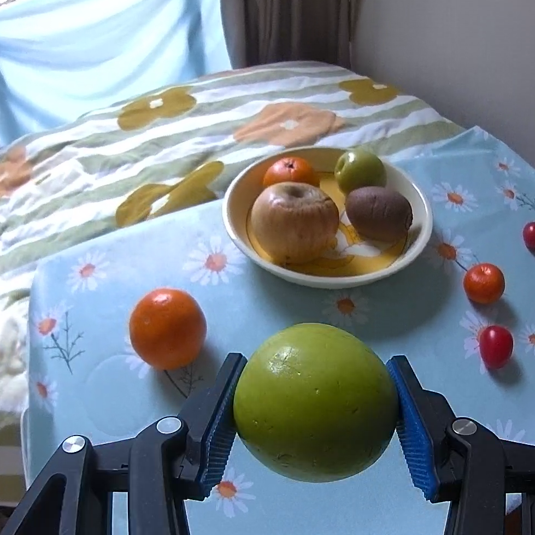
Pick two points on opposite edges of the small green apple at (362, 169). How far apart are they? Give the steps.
Actual span: about 5.3 cm
Endpoints: (334, 176), (383, 164)
Apparent span = sqrt((383 - 334)^2 + (176 - 164)^2) = 50 px
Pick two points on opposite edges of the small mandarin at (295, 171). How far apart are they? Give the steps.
Actual span: about 4.9 cm
Endpoints: (265, 171), (315, 171)
Apparent span = 315 - 265 = 50 px
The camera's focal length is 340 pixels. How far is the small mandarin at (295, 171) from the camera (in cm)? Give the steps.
Depth = focal length * actual span / apparent span = 340 * 4.9 / 50 = 33.3 cm
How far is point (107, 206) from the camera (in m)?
0.631
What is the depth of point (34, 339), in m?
0.229
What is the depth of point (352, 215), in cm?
31.4
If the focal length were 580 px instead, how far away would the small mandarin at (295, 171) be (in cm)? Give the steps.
Depth = focal length * actual span / apparent span = 580 * 4.9 / 50 = 56.8 cm
